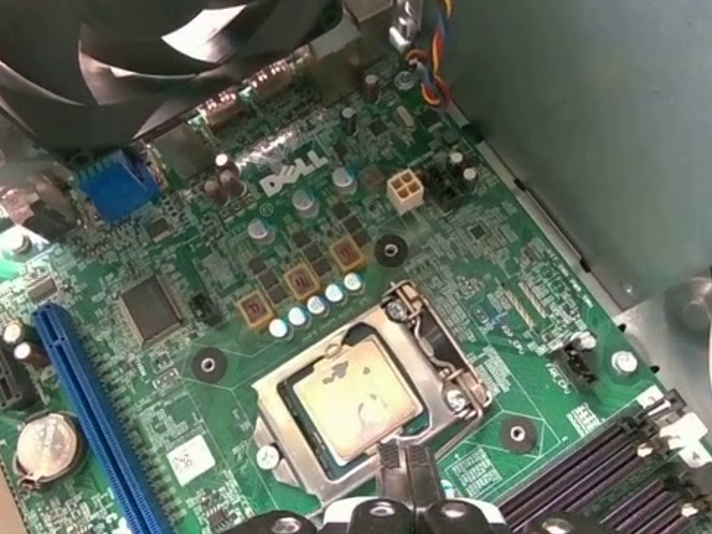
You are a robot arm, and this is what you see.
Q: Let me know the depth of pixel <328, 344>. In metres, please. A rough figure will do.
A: 0.20 m
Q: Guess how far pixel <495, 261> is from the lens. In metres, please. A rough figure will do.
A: 0.21 m
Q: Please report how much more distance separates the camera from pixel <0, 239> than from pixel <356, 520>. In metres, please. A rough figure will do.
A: 0.12 m
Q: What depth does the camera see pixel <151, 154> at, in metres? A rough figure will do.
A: 0.22 m
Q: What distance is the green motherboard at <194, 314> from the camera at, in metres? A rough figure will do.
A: 0.20 m
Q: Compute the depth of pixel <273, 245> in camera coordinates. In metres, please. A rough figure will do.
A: 0.21 m
